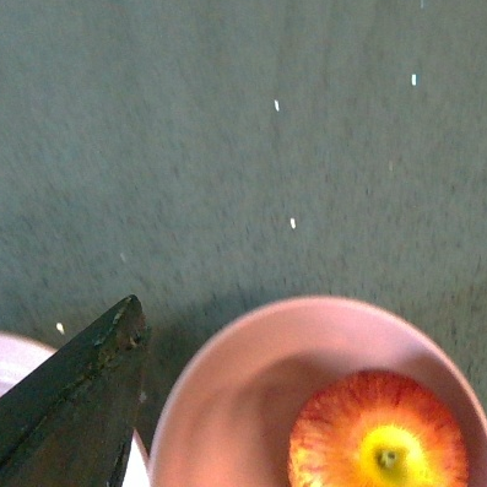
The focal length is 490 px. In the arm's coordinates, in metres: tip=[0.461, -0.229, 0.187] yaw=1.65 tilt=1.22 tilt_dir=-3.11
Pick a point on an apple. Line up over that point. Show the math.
Apple: pixel (375, 428)
Spot straight below the gripper: (262, 464)
Error right in the picture ≈ 0.036 m
Error up in the picture ≈ 0.002 m
Picture right, in the arm's axes = (cos(yaw), sin(yaw)) = (cos(1.65), sin(1.65)) = (-0.079, 0.997)
Picture up, in the arm's axes = (-sin(yaw), cos(yaw)) = (-0.997, -0.079)
Move = error right × picture right + error up × picture up = 0.036 × (-0.079, 0.997) + 0.002 × (-0.997, -0.079) = (-0.005, 0.036) m
Target = tip + move = (0.461, -0.229) + (-0.005, 0.036) = (0.456, -0.193) m
Distance to move = √((-0.005)² + 0.036²) = 0.036 m
Already lined up (within 0.02 m)? 0.036 ≥ 0.02, so no
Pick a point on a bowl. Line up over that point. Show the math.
Bowl: pixel (237, 400)
Spot straight below the gripper: (262, 464)
Error right in the picture ≈ -0.014 m
Error up in the picture ≈ 0.021 m
Picture right, in the arm's axes = (cos(yaw), sin(yaw)) = (cos(1.65), sin(1.65)) = (-0.079, 0.997)
Picture up, in the arm's axes = (-sin(yaw), cos(yaw)) = (-0.997, -0.079)
Move = error right × picture right + error up × picture up = -0.014 × (-0.079, 0.997) + 0.021 × (-0.997, -0.079) = (-0.020, -0.016) m
Target = tip + move = (0.461, -0.229) + (-0.020, -0.016) = (0.441, -0.245) m
Distance to move = √((-0.020)² + (-0.016)²) = 0.026 m
Already lined up (within 0.02 m)? 0.026 ≥ 0.02, so no
